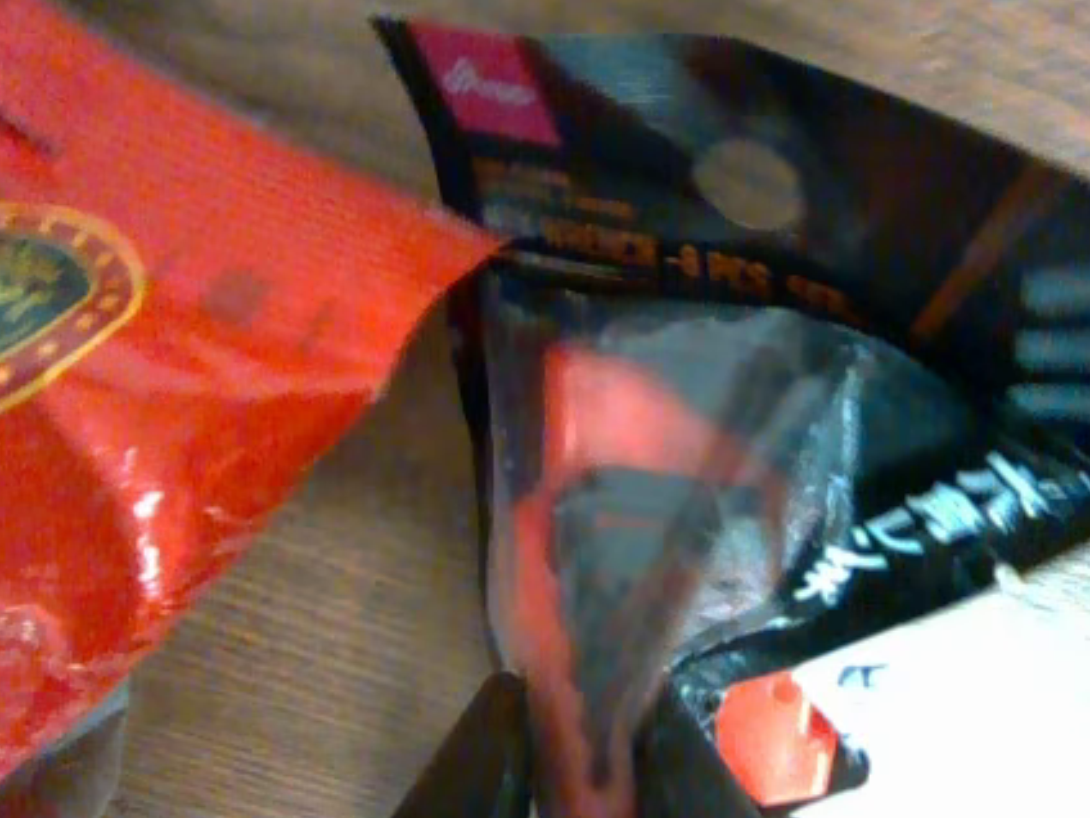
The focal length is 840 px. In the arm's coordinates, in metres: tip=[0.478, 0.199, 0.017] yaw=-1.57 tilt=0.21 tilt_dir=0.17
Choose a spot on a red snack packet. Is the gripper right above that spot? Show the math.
Red snack packet: pixel (93, 294)
Spot straight below the gripper: (571, 717)
Gap right in the image ~ -0.042 m
Gap up in the image ~ 0.048 m
Image right, in the arm's axes = (cos(yaw), sin(yaw)) = (cos(-1.57), sin(-1.57)) = (0.001, -1.000)
Image up, in the arm's axes = (-sin(yaw), cos(yaw)) = (1.000, 0.001)
Move = gap right * image right + gap up * image up = -0.042 * (0.001, -1.000) + 0.048 * (1.000, 0.001) = (0.048, 0.042) m
New position = tip + move = (0.478, 0.199) + (0.048, 0.042) = (0.526, 0.241) m
Length of the move = sqrt(0.048**2 + 0.042**2) = 0.064 m
Lined up (within 0.02 m)? 0.064 >= 0.02, so no
